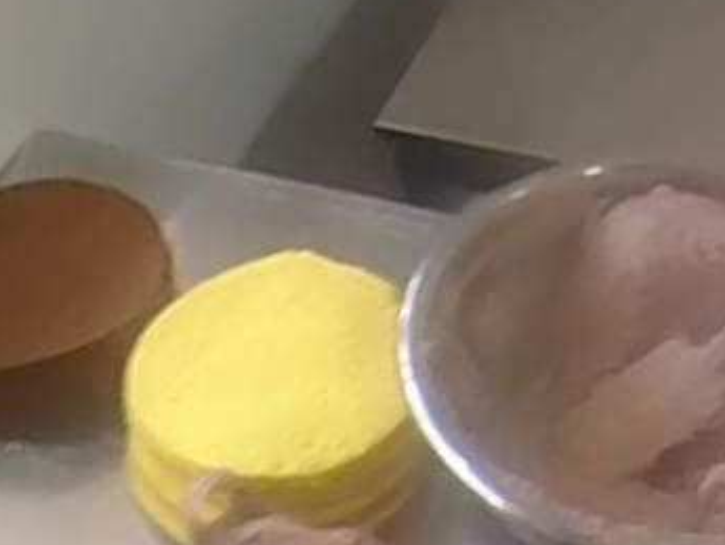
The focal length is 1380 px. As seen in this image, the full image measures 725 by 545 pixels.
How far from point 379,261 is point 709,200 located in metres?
0.266

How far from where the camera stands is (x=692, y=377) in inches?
29.33

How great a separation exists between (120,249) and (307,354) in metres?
0.154

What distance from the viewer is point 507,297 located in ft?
2.515

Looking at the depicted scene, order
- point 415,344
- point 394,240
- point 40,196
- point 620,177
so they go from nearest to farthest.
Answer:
point 415,344 → point 620,177 → point 40,196 → point 394,240

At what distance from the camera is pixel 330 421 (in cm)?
72.7

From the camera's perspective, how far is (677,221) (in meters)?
0.759

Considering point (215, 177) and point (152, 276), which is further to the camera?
point (215, 177)

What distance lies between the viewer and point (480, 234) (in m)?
0.760

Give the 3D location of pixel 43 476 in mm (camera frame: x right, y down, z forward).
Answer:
(-183, 117, 808)

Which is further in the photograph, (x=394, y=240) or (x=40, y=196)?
(x=394, y=240)

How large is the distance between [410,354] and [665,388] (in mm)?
154

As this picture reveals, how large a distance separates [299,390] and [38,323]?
0.172 meters

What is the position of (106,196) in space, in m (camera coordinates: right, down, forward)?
(-0.157, -0.047, 0.861)

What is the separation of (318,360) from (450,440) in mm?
134

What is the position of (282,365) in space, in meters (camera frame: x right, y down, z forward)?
(-0.043, 0.051, 0.759)

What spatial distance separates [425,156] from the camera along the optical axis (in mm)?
996

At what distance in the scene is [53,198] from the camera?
0.847 meters

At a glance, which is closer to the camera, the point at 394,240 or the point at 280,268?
the point at 280,268

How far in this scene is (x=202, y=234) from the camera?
987mm

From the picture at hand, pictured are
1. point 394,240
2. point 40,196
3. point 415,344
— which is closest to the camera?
point 415,344

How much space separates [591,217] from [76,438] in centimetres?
32.3

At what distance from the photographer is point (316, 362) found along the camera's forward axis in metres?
0.758
